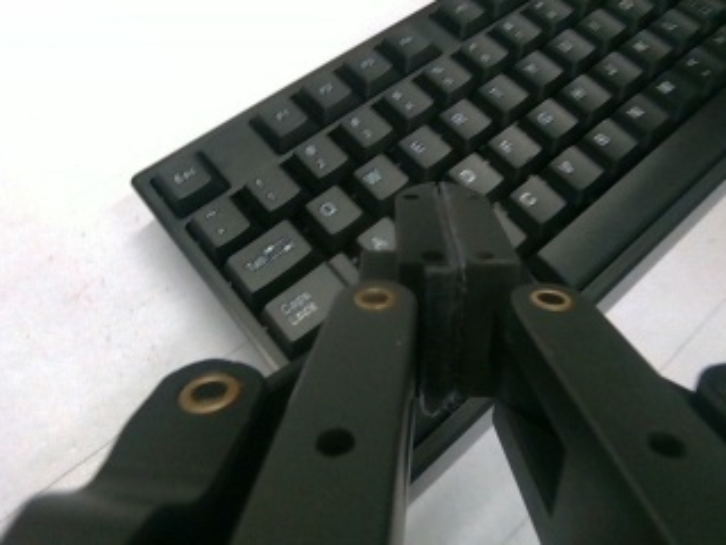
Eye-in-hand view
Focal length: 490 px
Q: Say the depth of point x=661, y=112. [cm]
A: Roughly 16.6 centimetres from the viewpoint.
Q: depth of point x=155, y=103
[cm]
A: Somewhere near 20.2 centimetres.
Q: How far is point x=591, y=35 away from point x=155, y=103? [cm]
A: Just about 17.3 centimetres.
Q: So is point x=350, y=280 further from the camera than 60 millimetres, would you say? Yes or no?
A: Yes.
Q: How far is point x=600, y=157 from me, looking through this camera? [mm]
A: I'd say 160 millimetres.
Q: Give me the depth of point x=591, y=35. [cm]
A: Roughly 18.3 centimetres.
